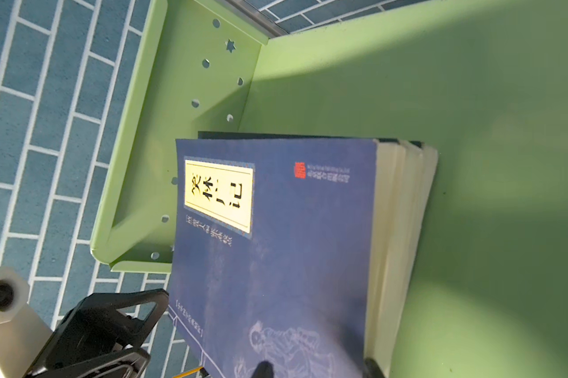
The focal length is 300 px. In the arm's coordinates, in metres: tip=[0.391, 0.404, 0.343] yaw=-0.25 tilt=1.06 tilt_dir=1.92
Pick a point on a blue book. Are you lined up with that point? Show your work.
Blue book: pixel (282, 279)
Where the gripper would land if lowered vertically: (329, 371)
Gap right in the image ≈ -0.023 m
Gap up in the image ≈ 0.029 m
Image right, in the arm's axes = (cos(yaw), sin(yaw)) = (cos(-0.25), sin(-0.25)) = (0.969, -0.247)
Image up, in the arm's axes = (-sin(yaw), cos(yaw)) = (0.247, 0.969)
Move = gap right × image right + gap up × image up = -0.023 × (0.969, -0.247) + 0.029 × (0.247, 0.969) = (-0.015, 0.034) m
Target = tip + move = (0.391, 0.404) + (-0.015, 0.034) = (0.376, 0.438) m
Length of the move = √((-0.015)² + 0.034²) = 0.037 m
Lined up (within 0.02 m)? 0.037 ≥ 0.02, so no
